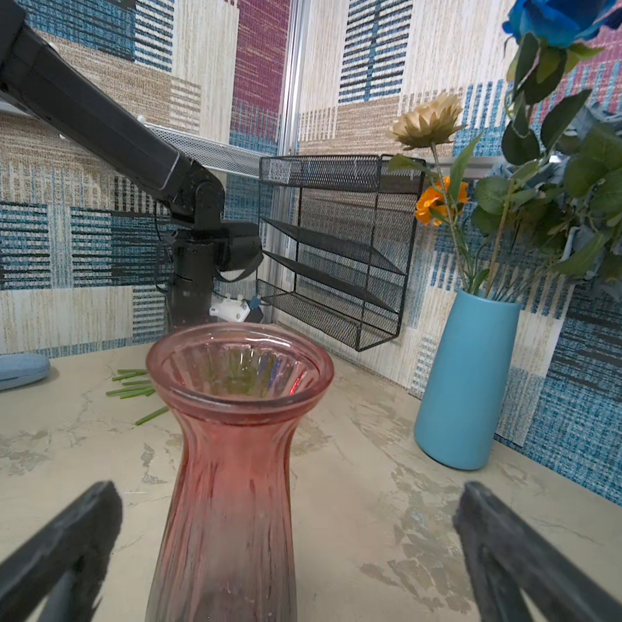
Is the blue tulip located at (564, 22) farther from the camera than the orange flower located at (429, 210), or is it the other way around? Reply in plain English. Of the blue tulip located at (564, 22) and the orange flower located at (429, 210), the one farther from the camera is the orange flower.
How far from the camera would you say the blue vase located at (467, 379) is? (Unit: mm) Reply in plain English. The blue vase located at (467, 379) lies at roughly 437 mm from the camera.
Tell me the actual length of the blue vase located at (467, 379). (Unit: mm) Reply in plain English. The longest side of the blue vase located at (467, 379) is approximately 210 mm.
